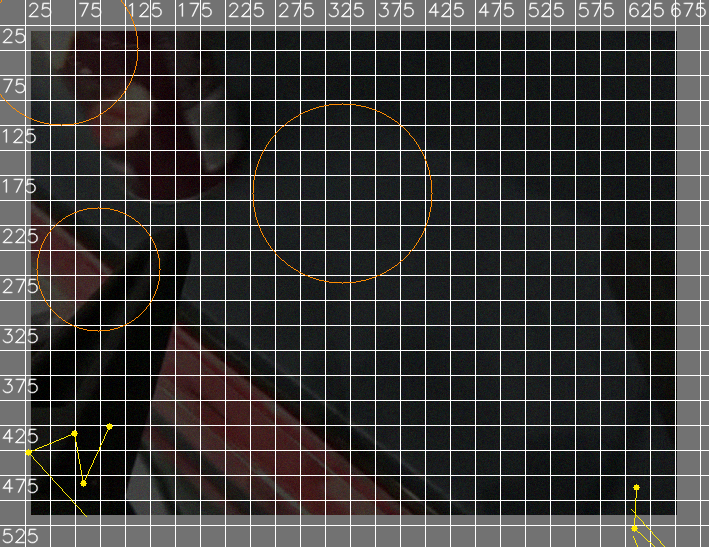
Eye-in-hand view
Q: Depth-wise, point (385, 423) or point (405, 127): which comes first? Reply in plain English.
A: Point (385, 423) sits closer.
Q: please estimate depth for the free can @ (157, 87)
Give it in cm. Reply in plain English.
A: The depth is 20.7 centimeters.
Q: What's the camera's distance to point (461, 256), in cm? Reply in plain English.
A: Somewhere near 23.6 centimeters.
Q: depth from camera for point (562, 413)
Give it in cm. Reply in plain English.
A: Depth: 19.4 centimeters.
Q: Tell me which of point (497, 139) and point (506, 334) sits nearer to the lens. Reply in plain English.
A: It's point (506, 334).
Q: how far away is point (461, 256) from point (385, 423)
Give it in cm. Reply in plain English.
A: It comes to 8.1 centimeters.
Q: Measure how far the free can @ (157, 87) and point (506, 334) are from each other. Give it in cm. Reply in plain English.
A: Somewhere around 16.7 centimeters.
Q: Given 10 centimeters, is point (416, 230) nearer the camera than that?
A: Nope.
